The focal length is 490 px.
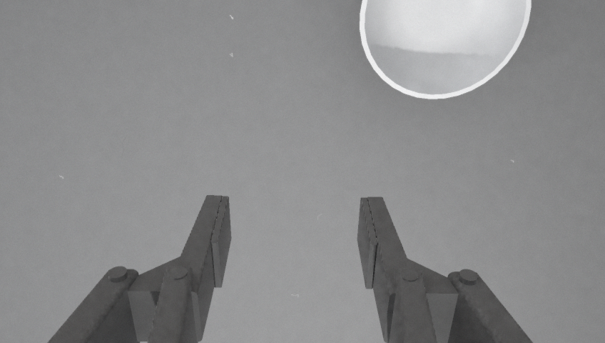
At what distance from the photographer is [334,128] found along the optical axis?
1.176 ft

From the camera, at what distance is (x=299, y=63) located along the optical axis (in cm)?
33.5

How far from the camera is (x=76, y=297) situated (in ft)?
1.41

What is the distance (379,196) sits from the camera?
386mm

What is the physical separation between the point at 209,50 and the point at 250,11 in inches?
1.50

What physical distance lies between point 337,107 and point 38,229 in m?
0.26

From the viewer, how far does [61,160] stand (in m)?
0.37

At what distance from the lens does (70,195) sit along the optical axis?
0.38 metres

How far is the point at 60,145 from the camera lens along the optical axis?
0.36 m

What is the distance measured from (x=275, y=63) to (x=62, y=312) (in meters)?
0.30

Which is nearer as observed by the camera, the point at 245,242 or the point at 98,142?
the point at 98,142

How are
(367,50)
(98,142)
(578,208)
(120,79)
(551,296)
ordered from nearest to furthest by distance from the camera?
(367,50) < (120,79) < (98,142) < (578,208) < (551,296)

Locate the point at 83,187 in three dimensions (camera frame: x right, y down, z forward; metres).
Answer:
(-0.168, 0.012, 0.379)

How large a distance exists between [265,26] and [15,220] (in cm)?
25.4

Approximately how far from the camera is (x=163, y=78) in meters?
0.34

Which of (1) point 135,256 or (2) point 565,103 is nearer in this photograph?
(2) point 565,103

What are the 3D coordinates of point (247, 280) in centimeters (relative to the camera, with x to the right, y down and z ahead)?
(-4.7, 9.4, 42.4)
